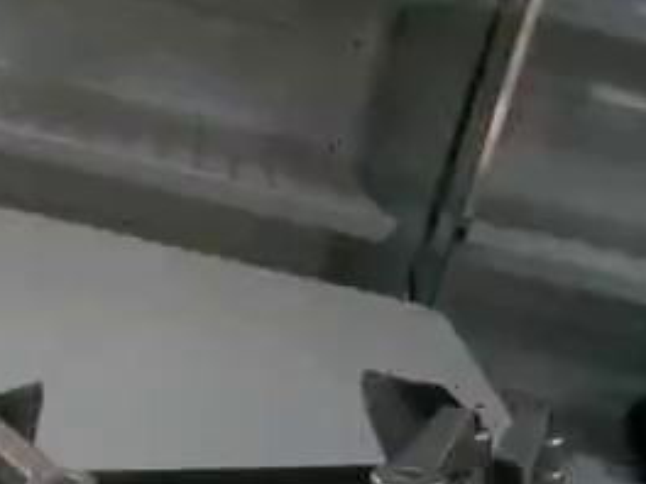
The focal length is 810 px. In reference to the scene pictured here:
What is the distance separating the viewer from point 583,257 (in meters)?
1.36

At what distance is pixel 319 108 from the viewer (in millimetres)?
1541

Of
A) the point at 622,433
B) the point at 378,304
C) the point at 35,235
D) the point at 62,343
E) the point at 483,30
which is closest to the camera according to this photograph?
the point at 62,343

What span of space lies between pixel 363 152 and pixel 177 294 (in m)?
1.03

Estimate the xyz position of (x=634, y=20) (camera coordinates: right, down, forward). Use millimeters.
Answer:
(430, -312, 1214)

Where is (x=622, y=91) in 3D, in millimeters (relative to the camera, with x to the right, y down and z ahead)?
(541, -278, 1593)

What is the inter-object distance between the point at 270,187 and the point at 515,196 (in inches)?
23.00

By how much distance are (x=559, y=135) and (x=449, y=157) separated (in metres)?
0.55

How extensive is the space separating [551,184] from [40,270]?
4.141 feet

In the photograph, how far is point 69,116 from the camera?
4.183 feet

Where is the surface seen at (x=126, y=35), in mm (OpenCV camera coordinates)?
(-365, -382, 1456)

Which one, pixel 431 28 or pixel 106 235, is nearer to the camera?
pixel 106 235

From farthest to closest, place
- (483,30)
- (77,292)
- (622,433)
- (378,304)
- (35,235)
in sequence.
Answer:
(622,433), (483,30), (378,304), (35,235), (77,292)

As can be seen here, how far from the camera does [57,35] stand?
1.44 m

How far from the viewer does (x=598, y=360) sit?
5.658ft

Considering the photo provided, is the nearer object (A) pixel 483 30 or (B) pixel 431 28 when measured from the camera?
(A) pixel 483 30

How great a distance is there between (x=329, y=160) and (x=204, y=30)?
330 mm

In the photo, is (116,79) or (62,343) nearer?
(62,343)

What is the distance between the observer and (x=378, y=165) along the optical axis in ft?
4.98

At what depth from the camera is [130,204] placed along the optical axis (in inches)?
59.94

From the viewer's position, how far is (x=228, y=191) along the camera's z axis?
1.19 m

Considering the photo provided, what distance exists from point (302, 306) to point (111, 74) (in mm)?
1015

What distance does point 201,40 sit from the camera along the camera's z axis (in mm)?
1476
